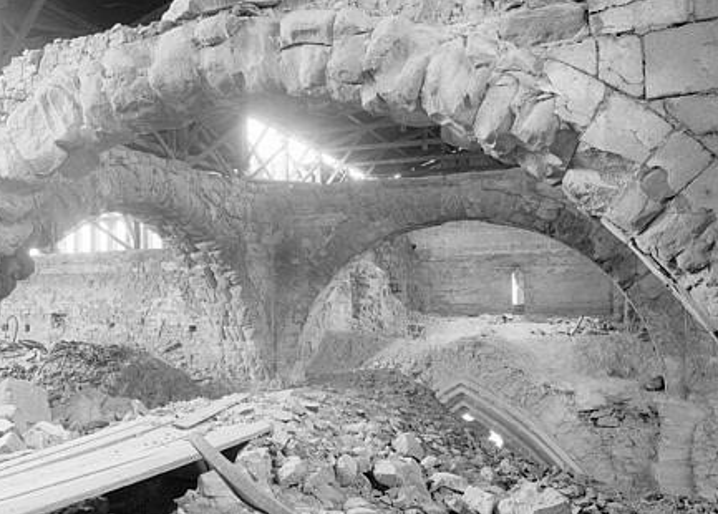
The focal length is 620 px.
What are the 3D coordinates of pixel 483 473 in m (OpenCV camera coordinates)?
(0.85, 1.51, 4.38)

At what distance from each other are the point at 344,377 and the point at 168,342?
9.71 feet

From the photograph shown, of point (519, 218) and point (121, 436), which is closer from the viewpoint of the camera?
point (121, 436)

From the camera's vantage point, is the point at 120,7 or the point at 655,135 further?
the point at 120,7

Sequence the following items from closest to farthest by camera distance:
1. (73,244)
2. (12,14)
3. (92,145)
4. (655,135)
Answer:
(655,135)
(92,145)
(12,14)
(73,244)

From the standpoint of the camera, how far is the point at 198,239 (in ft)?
24.9

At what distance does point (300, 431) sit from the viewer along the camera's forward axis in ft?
13.2

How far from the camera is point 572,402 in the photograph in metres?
8.59

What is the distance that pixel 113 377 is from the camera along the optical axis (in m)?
8.23

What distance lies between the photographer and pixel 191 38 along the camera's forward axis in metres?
3.46

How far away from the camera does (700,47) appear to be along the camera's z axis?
2590 millimetres

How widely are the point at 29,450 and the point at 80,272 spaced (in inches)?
312

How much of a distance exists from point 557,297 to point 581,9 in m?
12.0

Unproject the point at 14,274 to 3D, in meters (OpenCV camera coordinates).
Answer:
(-2.83, 0.14, 4.85)

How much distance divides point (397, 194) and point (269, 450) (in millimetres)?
4879

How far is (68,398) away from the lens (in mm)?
6672

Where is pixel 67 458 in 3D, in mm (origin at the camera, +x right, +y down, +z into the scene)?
(-1613, 1112, 3266)

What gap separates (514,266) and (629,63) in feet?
39.6

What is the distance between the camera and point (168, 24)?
358 centimetres

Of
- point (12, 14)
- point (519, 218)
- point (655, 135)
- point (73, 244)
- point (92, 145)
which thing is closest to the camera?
point (655, 135)

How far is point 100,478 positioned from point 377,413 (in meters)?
2.99

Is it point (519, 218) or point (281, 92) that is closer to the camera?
point (281, 92)

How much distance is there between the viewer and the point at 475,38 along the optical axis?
2948 millimetres
